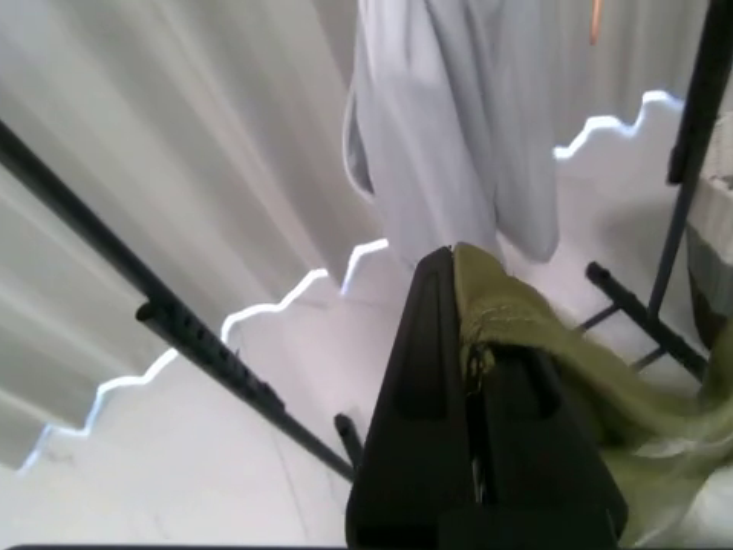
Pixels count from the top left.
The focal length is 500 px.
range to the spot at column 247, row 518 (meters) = 1.11
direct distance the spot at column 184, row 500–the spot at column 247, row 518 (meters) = 0.17
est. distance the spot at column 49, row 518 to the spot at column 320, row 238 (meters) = 0.94
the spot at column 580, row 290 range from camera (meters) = 1.17
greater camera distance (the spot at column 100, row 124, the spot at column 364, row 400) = spot at column 364, row 400
